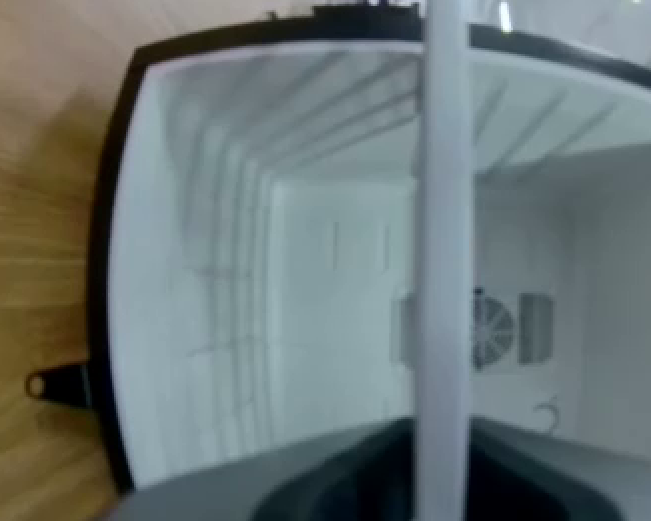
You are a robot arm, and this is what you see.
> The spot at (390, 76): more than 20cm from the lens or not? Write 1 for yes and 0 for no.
0
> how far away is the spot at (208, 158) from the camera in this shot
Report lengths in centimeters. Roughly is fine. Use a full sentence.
The estimated depth of the spot at (208, 158) from the camera is 23cm.
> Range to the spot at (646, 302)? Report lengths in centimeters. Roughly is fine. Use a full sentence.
Looking through the camera, the spot at (646, 302) is about 16cm away.
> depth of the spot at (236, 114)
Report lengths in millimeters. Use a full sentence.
Measured from the camera, the spot at (236, 114) is 208mm away.
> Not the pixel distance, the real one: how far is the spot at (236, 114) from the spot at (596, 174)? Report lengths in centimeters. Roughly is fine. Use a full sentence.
The segment joining the spot at (236, 114) and the spot at (596, 174) has a length of 31cm.
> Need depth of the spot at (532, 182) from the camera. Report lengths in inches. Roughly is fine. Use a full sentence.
In camera coordinates, the spot at (532, 182) has a depth of 10in.
